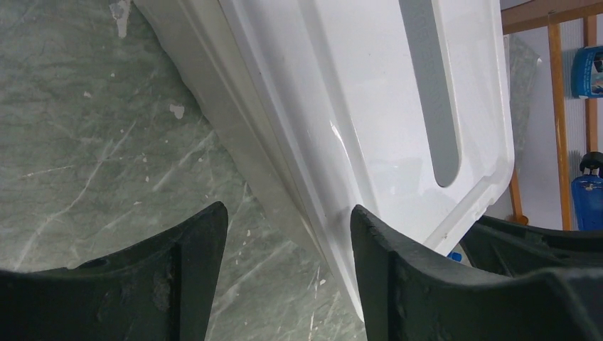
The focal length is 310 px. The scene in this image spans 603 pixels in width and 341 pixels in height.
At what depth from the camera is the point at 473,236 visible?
0.265 metres

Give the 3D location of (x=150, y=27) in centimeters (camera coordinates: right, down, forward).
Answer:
(-11.7, -11.3, 23.7)

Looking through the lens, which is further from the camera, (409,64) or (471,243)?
(471,243)

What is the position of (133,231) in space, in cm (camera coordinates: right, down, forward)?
(-13.6, 4.8, 24.8)

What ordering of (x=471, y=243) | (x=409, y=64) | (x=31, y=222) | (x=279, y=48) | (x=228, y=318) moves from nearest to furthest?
(x=279, y=48), (x=409, y=64), (x=31, y=222), (x=471, y=243), (x=228, y=318)

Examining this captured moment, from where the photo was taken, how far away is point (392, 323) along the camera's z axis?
0.079 meters

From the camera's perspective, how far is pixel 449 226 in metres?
0.221

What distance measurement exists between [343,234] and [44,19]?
0.239 meters

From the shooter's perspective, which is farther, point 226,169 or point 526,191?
point 526,191

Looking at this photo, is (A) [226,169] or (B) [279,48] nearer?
(B) [279,48]

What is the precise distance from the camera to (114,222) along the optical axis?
0.239 meters

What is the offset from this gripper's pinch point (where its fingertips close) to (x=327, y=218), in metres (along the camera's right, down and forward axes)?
(0.021, 0.008, 0.022)

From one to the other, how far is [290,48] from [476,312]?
4.75 inches

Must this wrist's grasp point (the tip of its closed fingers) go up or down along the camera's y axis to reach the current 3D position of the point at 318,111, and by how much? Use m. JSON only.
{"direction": "up", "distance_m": 0.047}

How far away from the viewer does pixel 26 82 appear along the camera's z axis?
0.200m

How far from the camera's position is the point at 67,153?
21.7cm

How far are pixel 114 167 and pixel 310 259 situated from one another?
228 mm

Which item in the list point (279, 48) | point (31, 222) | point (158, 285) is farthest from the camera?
point (31, 222)

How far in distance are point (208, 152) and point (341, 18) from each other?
17.5 centimetres

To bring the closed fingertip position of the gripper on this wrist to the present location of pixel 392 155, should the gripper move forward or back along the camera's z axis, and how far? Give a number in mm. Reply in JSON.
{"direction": "forward", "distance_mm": 33}

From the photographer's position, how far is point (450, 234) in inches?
8.69

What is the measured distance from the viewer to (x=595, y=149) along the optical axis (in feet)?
1.515

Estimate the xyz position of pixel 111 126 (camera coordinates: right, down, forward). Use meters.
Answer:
(-0.143, -0.035, 0.231)

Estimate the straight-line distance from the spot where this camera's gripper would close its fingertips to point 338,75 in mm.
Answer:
70

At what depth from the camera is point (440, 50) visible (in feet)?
0.653

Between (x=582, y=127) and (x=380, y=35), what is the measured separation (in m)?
0.450

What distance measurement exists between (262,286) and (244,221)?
7.9 centimetres
